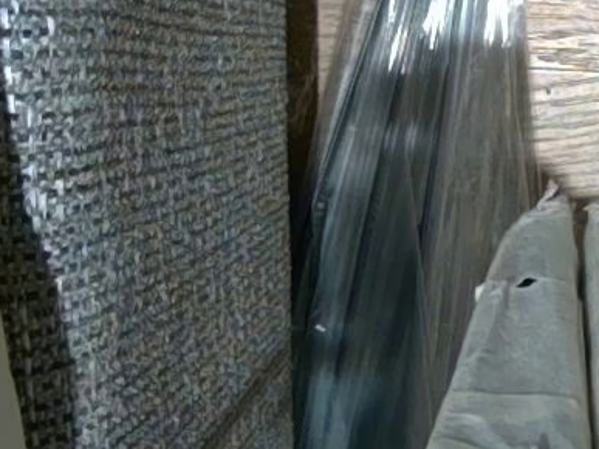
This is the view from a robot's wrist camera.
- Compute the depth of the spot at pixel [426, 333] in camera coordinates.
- It's roughly 0.458 m from the lens.
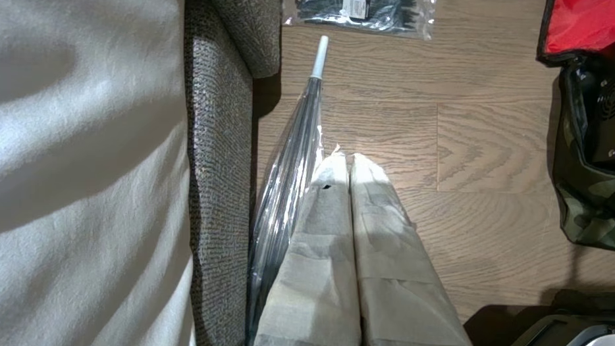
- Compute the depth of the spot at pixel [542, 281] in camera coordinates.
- It's roughly 0.605 m from the lens.
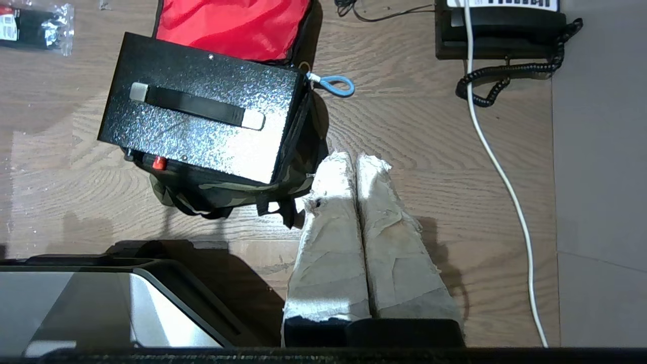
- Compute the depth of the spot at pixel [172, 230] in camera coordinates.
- It's roughly 0.615 m from the lens.
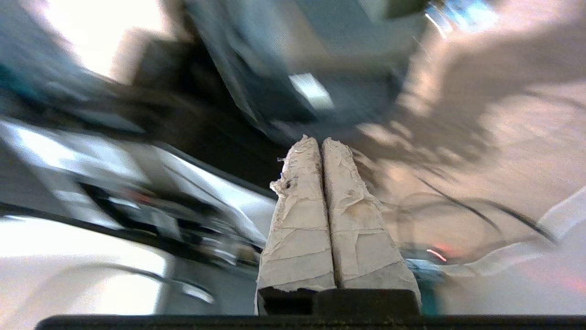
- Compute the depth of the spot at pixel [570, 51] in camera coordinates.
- It's roughly 0.355 m from the lens.
